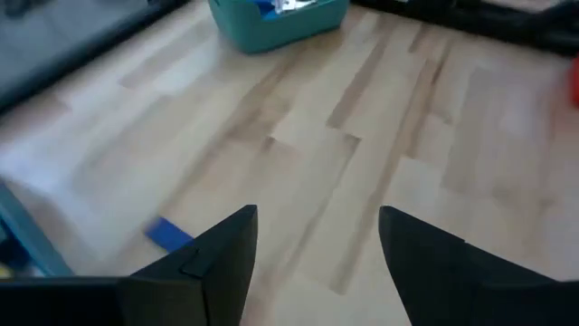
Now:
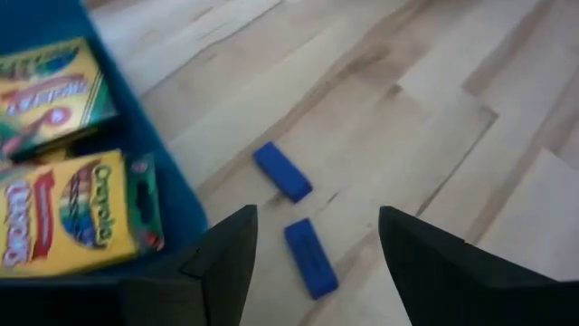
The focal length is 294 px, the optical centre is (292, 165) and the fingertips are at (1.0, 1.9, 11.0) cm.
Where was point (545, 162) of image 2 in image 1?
[403, 165]
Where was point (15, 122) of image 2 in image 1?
out of view
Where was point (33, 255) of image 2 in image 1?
out of view
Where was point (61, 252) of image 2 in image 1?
out of view
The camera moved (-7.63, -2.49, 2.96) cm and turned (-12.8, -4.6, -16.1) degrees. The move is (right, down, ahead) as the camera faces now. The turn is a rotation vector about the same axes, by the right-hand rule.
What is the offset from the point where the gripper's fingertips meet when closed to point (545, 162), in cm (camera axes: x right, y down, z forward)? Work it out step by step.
Same point in image 1: (403, 165)
Lens distortion: small
Without the rotation = (403, 165) rotated by (12.8, 4.6, 16.1) degrees = (437, 134)
Parallax in x = 437 - 545 = -108 px
Pixels from centre = 437 - 292 = 145 px
Depth = (focal length * move right - pixels from centre * move ahead) / parallax = (294 * (-7.63) - 145 * 2.96) / (-108) = (-2243.22 - 429.2) / (-108) = -2672.42 / (-108) = 24.7 cm
Right of the camera ~ 21.6 cm
Down from the camera ~ -0.3 cm
From the fingertips = (right, down, depth) - fingertips = (21.6, -0.3, 24.7) - (1.0, 1.9, 11.0) = (20.6, -2.2, 13.7) cm
If I closed now, would that point be between the fingertips? no
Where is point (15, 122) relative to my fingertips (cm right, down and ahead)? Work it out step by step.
Same point in image 1: out of view, so can't triangulate
Depth by eye ~ 19.6 cm
Right of the camera ~ -18.7 cm
Down from the camera ~ -2.9 cm
From the fingertips = (right, down, depth) - fingertips = (-18.7, -2.9, 19.6) - (1.0, 1.9, 11.0) = (-19.7, -4.8, 8.6) cm
If I closed now, would that point be between the fingertips? no
